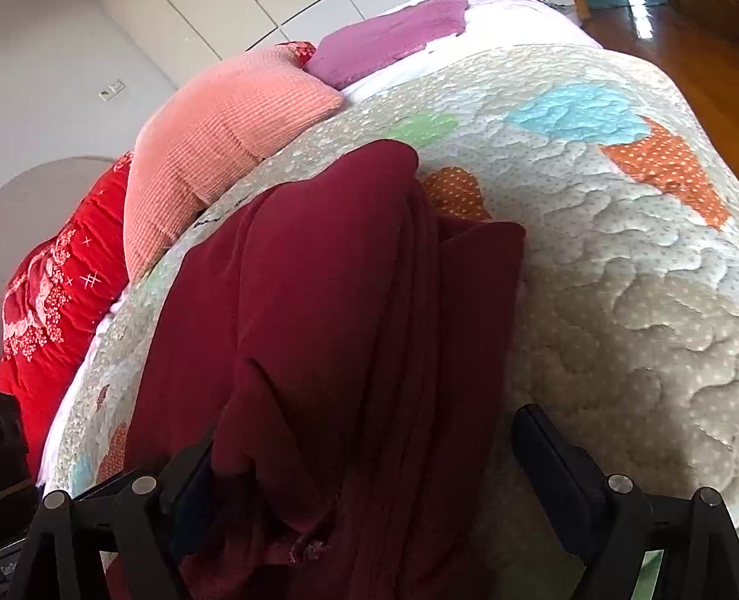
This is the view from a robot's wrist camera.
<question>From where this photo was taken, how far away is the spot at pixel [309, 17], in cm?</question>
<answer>Approximately 141.9 cm</answer>
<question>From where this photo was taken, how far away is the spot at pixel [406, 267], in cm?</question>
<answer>Approximately 12.8 cm</answer>
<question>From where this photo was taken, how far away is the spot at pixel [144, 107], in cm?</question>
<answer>Approximately 163.1 cm</answer>
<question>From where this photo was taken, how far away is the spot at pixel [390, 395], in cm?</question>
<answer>Approximately 10.7 cm</answer>
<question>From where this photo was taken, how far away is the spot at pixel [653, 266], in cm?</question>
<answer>Approximately 10.6 cm</answer>
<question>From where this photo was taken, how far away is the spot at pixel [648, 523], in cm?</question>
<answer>Approximately 4.5 cm</answer>
